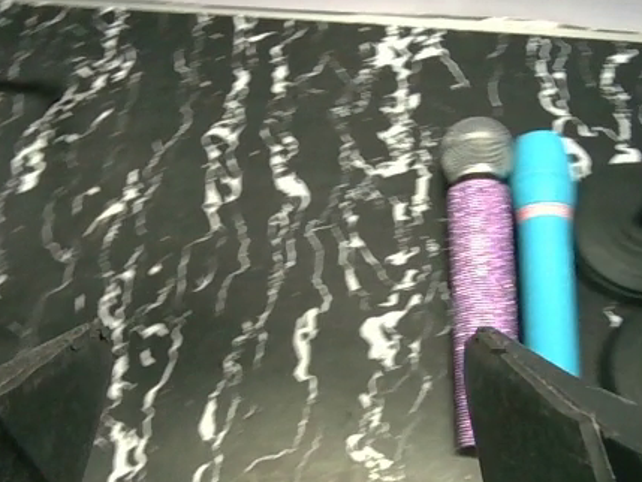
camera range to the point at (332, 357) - 448 mm
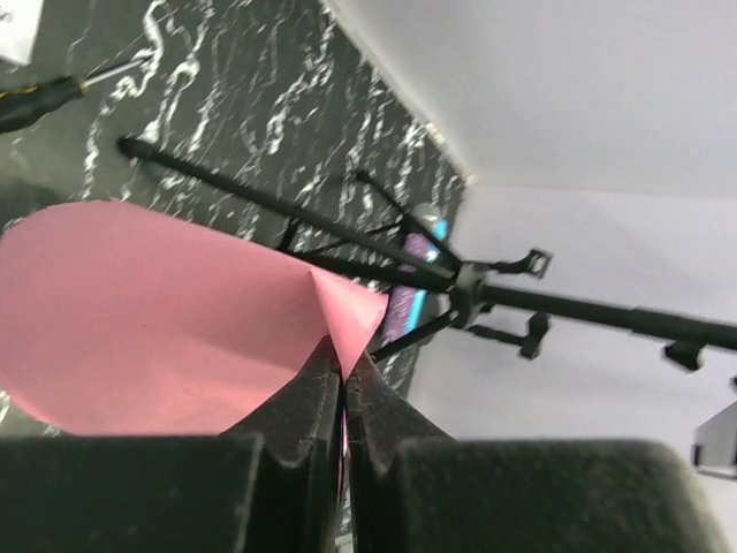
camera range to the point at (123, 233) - 182 mm
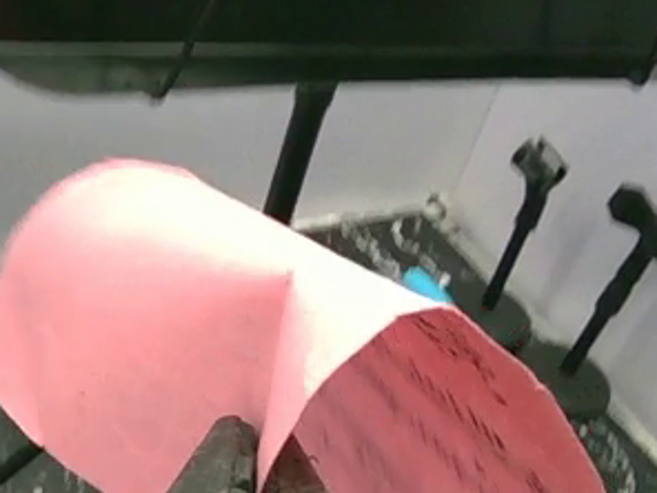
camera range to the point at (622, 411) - 1038 mm
